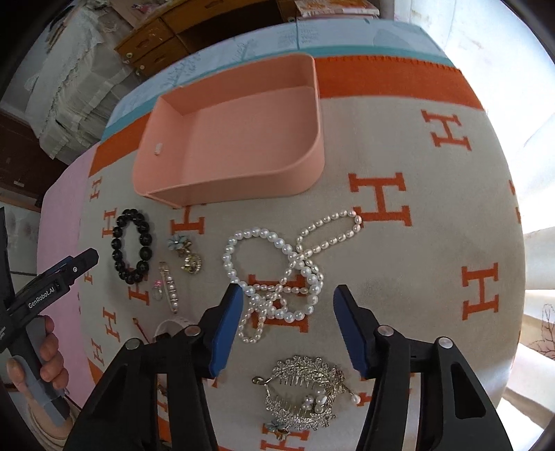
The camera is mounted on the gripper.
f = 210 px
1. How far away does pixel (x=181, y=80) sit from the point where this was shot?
31.1 cm
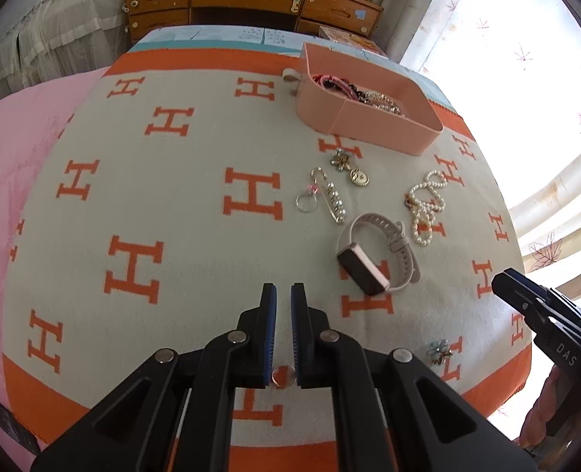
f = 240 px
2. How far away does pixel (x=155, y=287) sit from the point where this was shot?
15.4 cm
